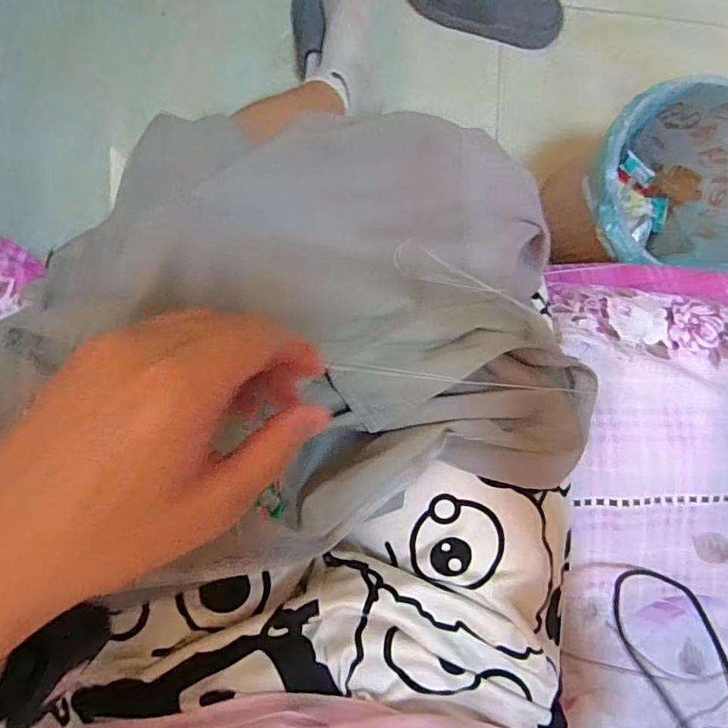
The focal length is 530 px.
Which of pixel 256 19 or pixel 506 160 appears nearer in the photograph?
pixel 506 160

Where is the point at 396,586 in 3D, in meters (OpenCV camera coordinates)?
(0.021, 0.141, 0.336)

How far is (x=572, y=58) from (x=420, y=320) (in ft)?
2.792

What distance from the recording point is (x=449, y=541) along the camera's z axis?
1.172ft

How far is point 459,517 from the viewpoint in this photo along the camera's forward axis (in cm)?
35.9

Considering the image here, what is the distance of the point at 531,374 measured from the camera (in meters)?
0.348

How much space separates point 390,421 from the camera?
339 mm

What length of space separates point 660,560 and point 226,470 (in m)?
0.469

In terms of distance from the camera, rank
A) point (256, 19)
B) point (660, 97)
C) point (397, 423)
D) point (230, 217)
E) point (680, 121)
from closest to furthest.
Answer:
point (230, 217), point (397, 423), point (660, 97), point (680, 121), point (256, 19)

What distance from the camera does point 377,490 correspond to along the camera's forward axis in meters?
0.339

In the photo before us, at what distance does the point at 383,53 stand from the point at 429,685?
0.819 m

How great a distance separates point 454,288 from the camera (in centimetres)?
33.2

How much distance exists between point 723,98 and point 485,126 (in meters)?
0.343

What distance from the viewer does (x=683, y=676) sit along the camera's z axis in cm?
50.5

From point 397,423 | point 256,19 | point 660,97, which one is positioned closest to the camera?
point 397,423

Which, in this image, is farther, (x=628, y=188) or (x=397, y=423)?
(x=628, y=188)

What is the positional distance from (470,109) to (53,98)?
0.650 metres

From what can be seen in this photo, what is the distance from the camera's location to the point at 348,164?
1.127 ft

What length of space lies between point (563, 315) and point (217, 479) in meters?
0.394

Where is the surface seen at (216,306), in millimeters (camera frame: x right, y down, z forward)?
(-83, -32, 299)

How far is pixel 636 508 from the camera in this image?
0.479 metres

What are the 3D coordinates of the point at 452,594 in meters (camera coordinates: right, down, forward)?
(0.059, 0.151, 0.347)

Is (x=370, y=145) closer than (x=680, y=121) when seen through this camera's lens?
Yes
